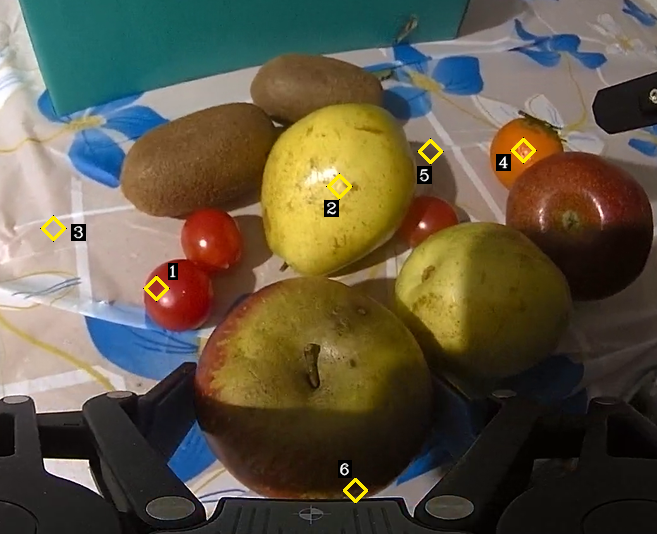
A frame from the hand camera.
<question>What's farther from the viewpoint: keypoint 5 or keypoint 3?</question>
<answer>keypoint 5</answer>
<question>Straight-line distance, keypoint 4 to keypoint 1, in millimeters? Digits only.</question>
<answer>180</answer>
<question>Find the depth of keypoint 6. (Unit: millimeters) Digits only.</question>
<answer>110</answer>
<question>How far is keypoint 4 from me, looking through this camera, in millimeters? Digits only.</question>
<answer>216</answer>
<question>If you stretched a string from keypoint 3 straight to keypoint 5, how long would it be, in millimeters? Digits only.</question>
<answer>197</answer>
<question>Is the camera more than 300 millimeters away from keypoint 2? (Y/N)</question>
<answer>N</answer>
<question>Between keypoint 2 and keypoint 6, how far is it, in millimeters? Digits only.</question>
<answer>99</answer>
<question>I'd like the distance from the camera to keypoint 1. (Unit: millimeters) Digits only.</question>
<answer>164</answer>
